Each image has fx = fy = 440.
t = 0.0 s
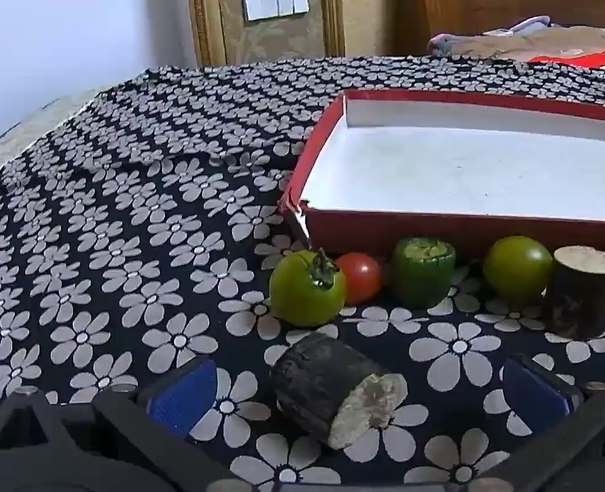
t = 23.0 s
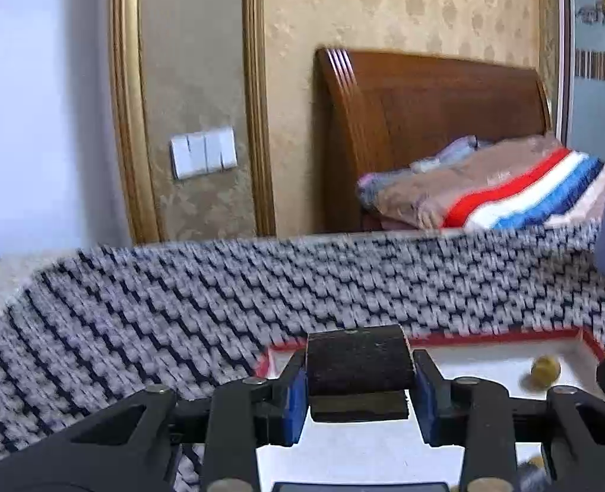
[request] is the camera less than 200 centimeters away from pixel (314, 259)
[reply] yes
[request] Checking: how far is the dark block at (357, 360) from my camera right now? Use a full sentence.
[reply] The range from the camera to the dark block at (357, 360) is 13.3 centimeters.
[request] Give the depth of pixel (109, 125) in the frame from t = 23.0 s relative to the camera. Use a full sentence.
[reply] From the look of it, pixel (109, 125) in the frame from t = 23.0 s is 92.0 centimeters from the camera.
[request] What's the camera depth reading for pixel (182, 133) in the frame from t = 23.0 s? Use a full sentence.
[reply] Looking through the camera, pixel (182, 133) in the frame from t = 23.0 s is about 101.2 centimeters away.
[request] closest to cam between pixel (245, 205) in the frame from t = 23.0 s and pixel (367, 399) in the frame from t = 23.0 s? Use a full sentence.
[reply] Comparing pixel (245, 205) in the frame from t = 23.0 s with pixel (367, 399) in the frame from t = 23.0 s, the nearer to the camera is pixel (367, 399) in the frame from t = 23.0 s.
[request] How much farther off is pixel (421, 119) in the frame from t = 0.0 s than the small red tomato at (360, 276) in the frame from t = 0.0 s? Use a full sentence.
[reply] The front-to-back separation from the small red tomato at (360, 276) in the frame from t = 0.0 s back to pixel (421, 119) in the frame from t = 0.0 s is 16.2 centimeters.
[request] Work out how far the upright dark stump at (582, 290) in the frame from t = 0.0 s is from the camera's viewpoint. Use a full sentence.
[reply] Seen from the camera, the upright dark stump at (582, 290) in the frame from t = 0.0 s lies at a depth of 16.4 centimeters.
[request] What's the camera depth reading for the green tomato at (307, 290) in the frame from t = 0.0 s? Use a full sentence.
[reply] From the look of it, the green tomato at (307, 290) in the frame from t = 0.0 s is 18.7 centimeters from the camera.
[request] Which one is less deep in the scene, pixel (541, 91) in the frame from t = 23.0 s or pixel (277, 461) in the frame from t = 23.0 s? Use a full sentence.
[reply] Between pixel (277, 461) in the frame from t = 23.0 s and pixel (541, 91) in the frame from t = 23.0 s, the nearer to the camera turns out to be pixel (277, 461) in the frame from t = 23.0 s.
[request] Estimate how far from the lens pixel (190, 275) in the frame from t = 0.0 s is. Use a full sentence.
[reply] Seen from the camera, pixel (190, 275) in the frame from t = 0.0 s lies at a depth of 24.8 centimeters.
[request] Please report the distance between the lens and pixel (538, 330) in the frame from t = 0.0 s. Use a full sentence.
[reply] Pixel (538, 330) in the frame from t = 0.0 s lies at roughly 17.8 centimeters from the camera.
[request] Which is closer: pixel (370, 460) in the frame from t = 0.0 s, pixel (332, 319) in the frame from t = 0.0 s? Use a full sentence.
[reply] When pixel (370, 460) in the frame from t = 0.0 s and pixel (332, 319) in the frame from t = 0.0 s are compared by distance to the camera, the closer is pixel (370, 460) in the frame from t = 0.0 s.
